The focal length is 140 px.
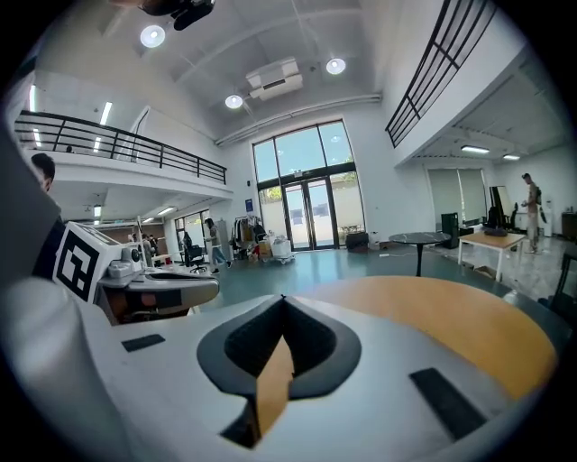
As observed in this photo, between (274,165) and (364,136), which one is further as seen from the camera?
(274,165)

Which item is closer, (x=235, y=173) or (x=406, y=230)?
(x=406, y=230)

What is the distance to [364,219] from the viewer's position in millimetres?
3580

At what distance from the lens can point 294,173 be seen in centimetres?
424.5

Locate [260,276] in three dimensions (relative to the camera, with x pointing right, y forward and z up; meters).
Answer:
(-0.547, 2.833, -0.993)

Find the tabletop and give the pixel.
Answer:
(452, 316)

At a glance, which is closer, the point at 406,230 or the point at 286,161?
the point at 406,230

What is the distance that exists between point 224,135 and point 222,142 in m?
0.38

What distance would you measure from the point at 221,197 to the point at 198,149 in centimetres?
181.5

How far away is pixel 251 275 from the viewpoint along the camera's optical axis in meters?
2.93

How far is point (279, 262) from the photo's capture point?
11.996 feet

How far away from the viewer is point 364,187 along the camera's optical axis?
3.43m

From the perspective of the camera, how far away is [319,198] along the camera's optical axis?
4117 mm

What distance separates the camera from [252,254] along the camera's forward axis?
4061 mm

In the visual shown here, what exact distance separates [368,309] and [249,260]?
4086 millimetres

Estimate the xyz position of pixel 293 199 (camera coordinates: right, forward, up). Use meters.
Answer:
(0.266, 4.375, 1.018)

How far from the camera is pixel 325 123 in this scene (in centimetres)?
372.0

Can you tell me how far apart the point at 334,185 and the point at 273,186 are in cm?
201.5
